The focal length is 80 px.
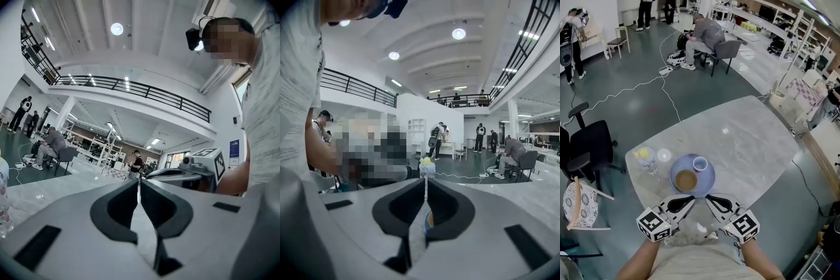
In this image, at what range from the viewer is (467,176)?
6.189 feet

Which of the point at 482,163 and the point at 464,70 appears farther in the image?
the point at 464,70

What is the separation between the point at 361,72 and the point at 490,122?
843.2 cm

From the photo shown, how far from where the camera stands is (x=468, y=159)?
10.629ft

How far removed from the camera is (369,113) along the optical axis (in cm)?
402.8

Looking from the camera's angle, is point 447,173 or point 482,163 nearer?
point 447,173

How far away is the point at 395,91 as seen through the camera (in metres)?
6.686

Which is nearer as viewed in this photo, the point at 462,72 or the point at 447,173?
the point at 447,173

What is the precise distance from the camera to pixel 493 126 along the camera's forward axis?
4550mm

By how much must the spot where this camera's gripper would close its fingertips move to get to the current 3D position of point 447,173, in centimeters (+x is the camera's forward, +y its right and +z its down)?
(206.2, 76.9, 91.7)

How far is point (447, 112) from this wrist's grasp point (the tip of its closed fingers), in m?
4.107

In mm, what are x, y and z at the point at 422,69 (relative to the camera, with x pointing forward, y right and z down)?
(5001, 118, -5246)

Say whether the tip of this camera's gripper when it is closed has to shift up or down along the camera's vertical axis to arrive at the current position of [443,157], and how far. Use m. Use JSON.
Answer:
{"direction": "down", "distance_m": 0.780}

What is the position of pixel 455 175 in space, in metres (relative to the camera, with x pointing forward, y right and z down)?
(1.996, 0.950, 0.978)

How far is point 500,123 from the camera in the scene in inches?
185.55

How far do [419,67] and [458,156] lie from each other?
649.5 cm

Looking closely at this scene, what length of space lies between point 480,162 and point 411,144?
10.759 feet

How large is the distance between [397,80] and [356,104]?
3731 millimetres

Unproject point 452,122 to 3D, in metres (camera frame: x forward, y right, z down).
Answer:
(3.675, 1.544, -0.824)

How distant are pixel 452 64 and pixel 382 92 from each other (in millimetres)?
5054

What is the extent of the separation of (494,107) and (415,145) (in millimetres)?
4767

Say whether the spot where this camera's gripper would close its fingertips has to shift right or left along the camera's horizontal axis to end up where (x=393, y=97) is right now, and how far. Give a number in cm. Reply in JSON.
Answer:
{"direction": "left", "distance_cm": 182.8}

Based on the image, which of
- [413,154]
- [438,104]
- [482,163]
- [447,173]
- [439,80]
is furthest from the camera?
[439,80]

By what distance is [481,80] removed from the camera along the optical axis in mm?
4443

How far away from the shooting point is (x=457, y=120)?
3.578 metres

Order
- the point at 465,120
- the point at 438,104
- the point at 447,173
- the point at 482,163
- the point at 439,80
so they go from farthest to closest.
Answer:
the point at 439,80, the point at 465,120, the point at 438,104, the point at 482,163, the point at 447,173

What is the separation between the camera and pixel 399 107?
4.915 metres
